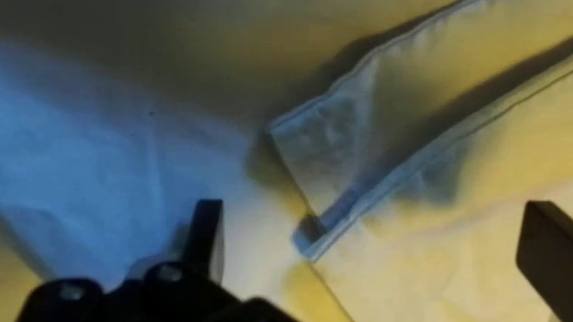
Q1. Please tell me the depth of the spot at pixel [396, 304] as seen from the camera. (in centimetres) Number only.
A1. 19.3

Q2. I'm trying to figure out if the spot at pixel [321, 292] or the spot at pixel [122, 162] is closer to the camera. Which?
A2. spot at pixel [122, 162]

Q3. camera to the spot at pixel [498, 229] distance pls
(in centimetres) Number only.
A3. 19.8

